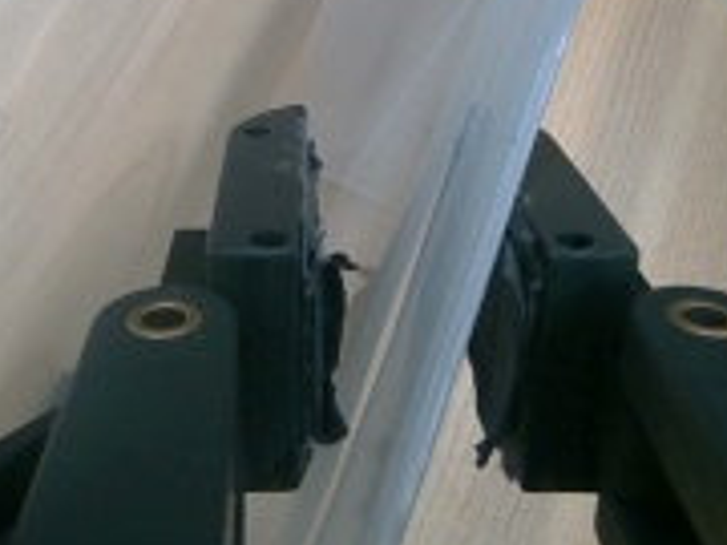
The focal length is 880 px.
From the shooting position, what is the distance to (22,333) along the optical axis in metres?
0.158

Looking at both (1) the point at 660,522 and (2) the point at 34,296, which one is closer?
(1) the point at 660,522

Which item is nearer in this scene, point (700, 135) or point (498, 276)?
point (498, 276)

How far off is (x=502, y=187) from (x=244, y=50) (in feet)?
0.363

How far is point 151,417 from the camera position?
0.217ft

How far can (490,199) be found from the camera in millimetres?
86

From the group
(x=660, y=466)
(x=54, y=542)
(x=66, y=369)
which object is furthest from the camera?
(x=66, y=369)

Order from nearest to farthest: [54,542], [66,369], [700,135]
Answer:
[54,542] < [66,369] < [700,135]

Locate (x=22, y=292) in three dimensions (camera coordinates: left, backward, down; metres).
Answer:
(0.063, -0.160, 0.004)

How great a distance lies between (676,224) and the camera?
19.5 cm

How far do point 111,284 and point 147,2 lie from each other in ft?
0.200

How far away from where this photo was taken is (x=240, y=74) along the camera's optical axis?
18.0 centimetres

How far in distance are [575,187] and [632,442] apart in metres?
0.028

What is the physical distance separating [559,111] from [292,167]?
0.367ft

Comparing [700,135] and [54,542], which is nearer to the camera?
[54,542]

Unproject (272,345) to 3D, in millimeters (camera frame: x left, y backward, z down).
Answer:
(9, -85, 7)

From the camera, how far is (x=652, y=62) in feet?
0.671

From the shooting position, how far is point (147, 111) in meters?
0.173

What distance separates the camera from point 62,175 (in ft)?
0.546

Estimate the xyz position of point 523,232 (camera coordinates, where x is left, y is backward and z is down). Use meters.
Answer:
(-0.016, -0.090, -0.004)

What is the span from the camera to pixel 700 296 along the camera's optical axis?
0.082m

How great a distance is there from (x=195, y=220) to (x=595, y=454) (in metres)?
0.102
